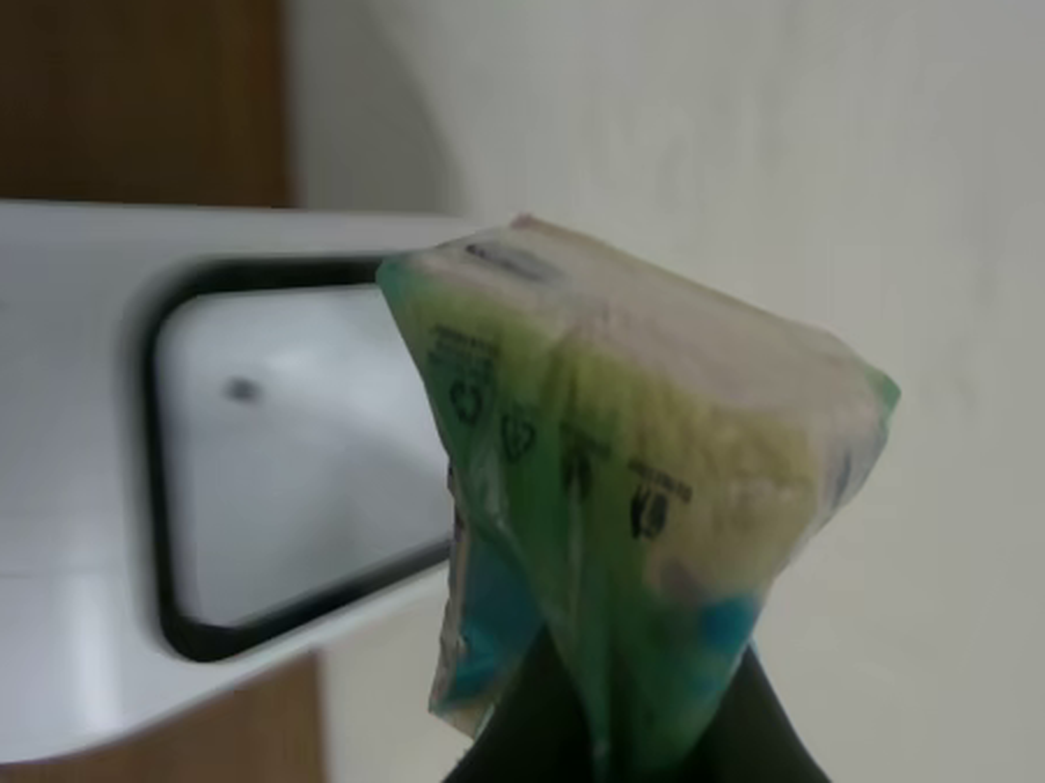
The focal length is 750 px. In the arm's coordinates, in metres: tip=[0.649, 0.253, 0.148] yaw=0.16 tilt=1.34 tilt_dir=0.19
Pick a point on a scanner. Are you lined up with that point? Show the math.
Scanner: pixel (40, 483)
Going straight down, the gripper lands at: (90, 537)
Gap right in the image ≈ -0.002 m
Gap up in the image ≈ 0.009 m
Image right, in the arm's axes = (cos(yaw), sin(yaw)) = (cos(0.16), sin(0.16)) = (0.987, 0.159)
Image up, in the arm's axes = (-sin(yaw), cos(yaw)) = (-0.159, 0.987)
Move = gap right * image right + gap up * image up = -0.002 * (0.987, 0.159) + 0.009 * (-0.159, 0.987) = (-0.003, 0.009) m
New position = tip + move = (0.649, 0.253) + (-0.003, 0.009) = (0.646, 0.262) m
Length of the move = sqrt((-0.003)^2 + 0.009^2) = 0.009 m
Lined up (within 0.02 m)? 0.009 < 0.02, so yes
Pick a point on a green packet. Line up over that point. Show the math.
Green packet: pixel (631, 494)
Going straight down, the gripper lands at: (90, 537)
Gap right in the image ≈ -0.013 m, after correcting for the viewing angle (in raw pixels, the point is right of the landing spot)
Gap up in the image ≈ 0.031 m
Image right, in the arm's axes = (cos(yaw), sin(yaw)) = (cos(0.16), sin(0.16)) = (0.987, 0.159)
Image up, in the arm's axes = (-sin(yaw), cos(yaw)) = (-0.159, 0.987)
Move = gap right * image right + gap up * image up = -0.013 * (0.987, 0.159) + 0.031 * (-0.159, 0.987) = (-0.018, 0.029) m
New position = tip + move = (0.649, 0.253) + (-0.018, 0.029) = (0.631, 0.282) m
Length of the move = sqrt((-0.018)^2 + 0.029^2) = 0.034 m
Already lined up (within 0.02 m)? 0.034 >= 0.02, so no
